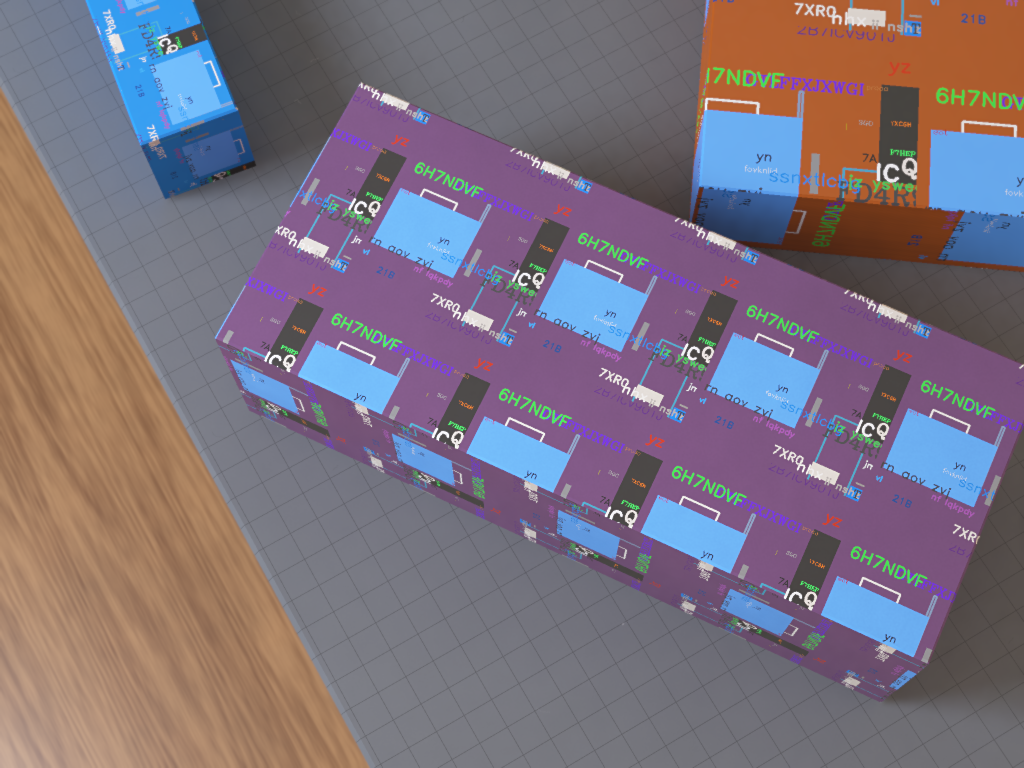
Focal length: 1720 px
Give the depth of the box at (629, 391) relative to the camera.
0.563m
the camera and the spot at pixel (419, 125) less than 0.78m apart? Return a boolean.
true
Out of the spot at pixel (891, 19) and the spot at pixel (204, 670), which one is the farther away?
the spot at pixel (204, 670)
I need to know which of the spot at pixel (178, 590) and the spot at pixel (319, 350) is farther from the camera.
the spot at pixel (178, 590)
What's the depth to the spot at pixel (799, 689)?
0.608m
